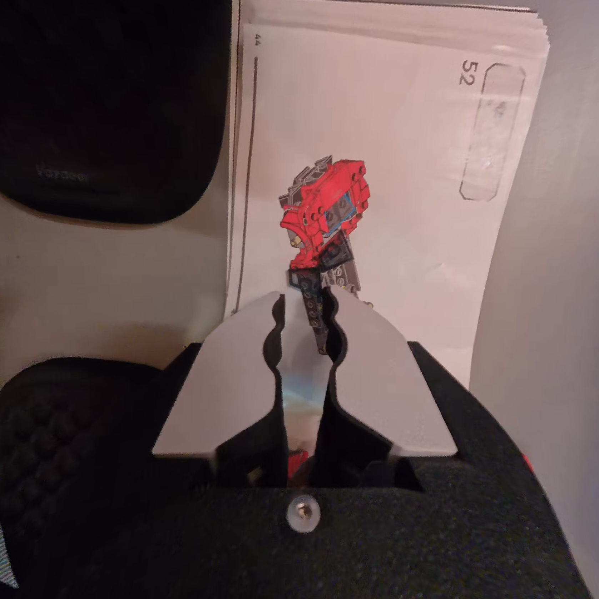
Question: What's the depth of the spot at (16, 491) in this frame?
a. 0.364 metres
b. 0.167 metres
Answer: b

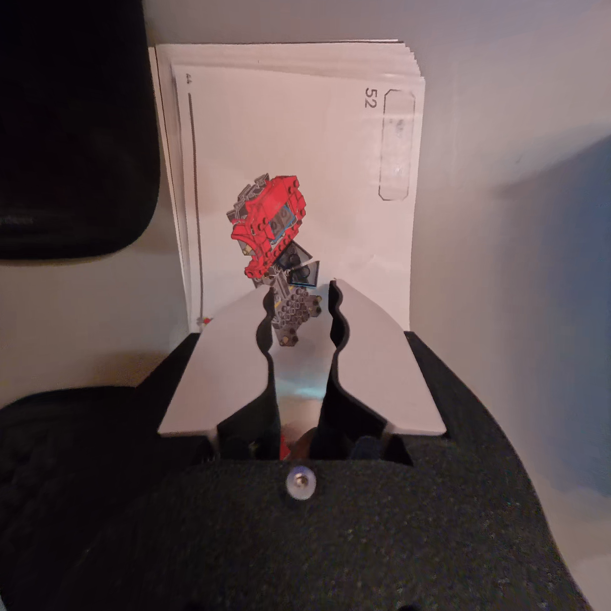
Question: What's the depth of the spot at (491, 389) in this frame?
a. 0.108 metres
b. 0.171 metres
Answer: b

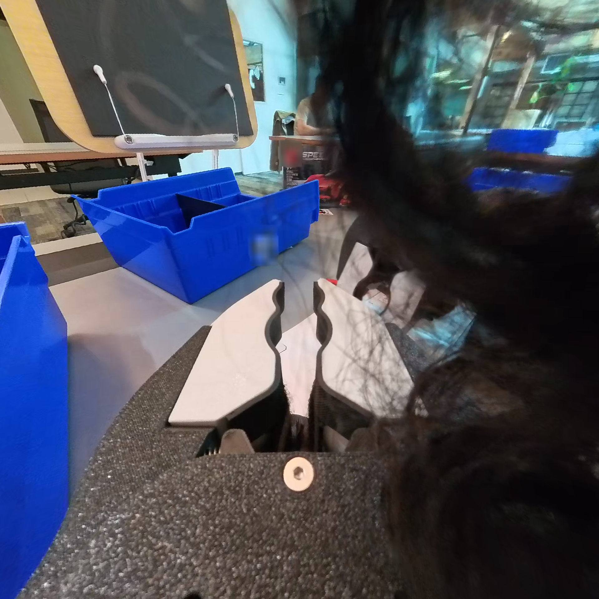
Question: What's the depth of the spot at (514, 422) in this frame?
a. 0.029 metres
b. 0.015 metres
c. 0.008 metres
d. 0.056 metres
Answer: d

